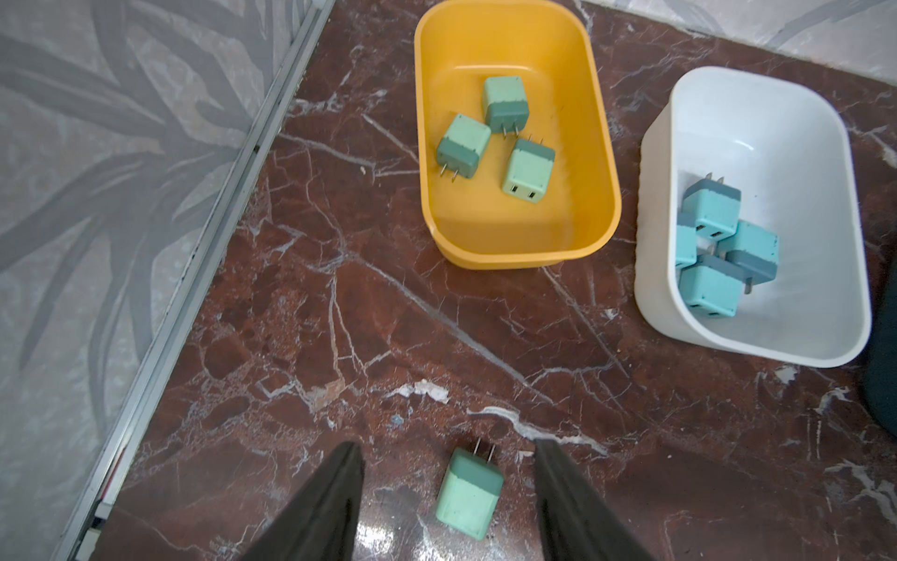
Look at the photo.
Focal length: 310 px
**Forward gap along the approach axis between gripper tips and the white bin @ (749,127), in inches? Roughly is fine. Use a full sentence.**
Depth-wise, along the approach, the white bin @ (749,127) lies in front of the fingers by 12 inches.

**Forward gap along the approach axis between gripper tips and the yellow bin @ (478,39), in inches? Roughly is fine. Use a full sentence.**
The forward offset of the yellow bin @ (478,39) from the gripper's fingertips along the tool axis is 13 inches.

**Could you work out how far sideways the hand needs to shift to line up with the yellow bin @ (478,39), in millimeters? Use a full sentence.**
Taken left-right from the claw, the yellow bin @ (478,39) is located 33 millimeters right.

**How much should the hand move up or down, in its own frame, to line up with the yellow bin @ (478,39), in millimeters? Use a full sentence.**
The gripper's vertical error to the yellow bin @ (478,39), expressed in its own frame, is 148 millimeters up.

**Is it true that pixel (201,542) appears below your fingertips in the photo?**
Yes.

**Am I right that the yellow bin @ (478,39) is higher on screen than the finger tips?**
Yes.

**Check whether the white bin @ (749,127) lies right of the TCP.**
Yes

